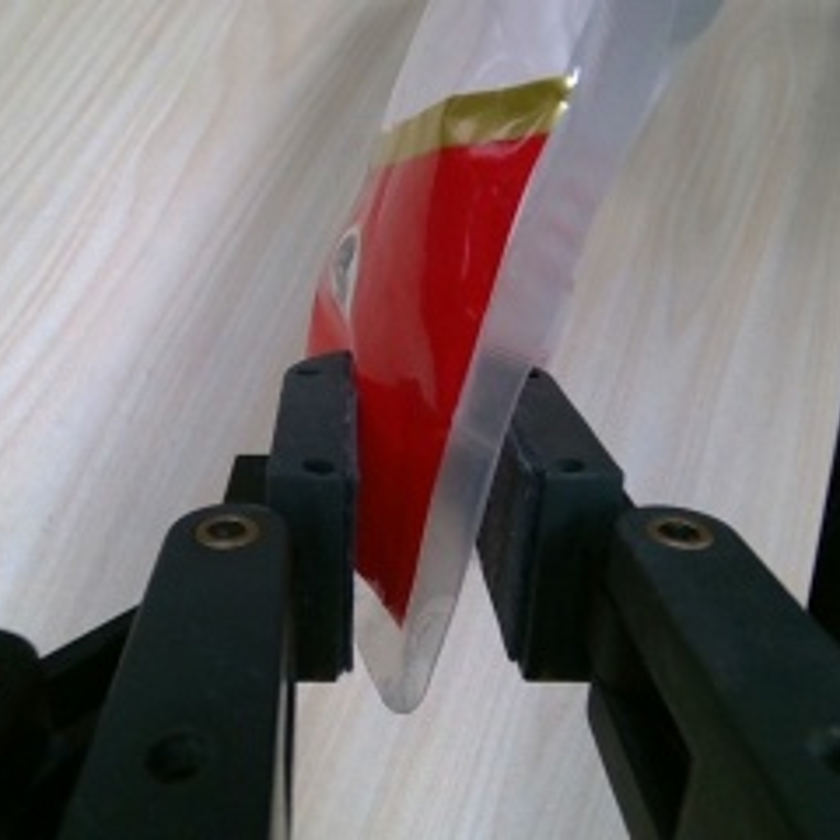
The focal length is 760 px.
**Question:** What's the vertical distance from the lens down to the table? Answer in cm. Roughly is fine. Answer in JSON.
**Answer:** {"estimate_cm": 23}

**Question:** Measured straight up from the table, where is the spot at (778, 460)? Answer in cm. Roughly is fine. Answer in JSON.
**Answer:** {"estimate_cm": 0}

